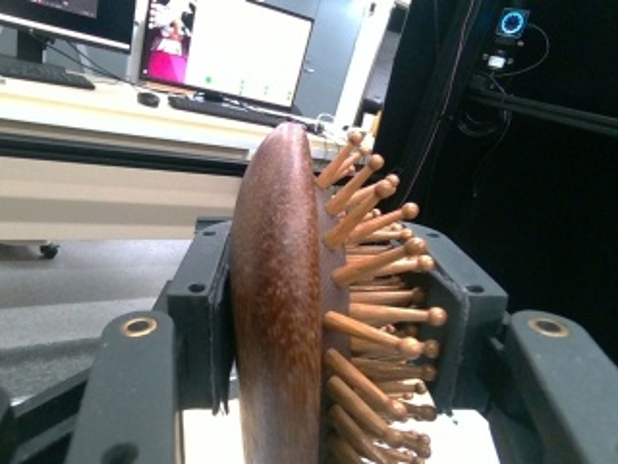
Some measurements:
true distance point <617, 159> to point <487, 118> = 14.5 inches
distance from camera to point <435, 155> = 53.1 inches
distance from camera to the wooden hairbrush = 2.8 inches
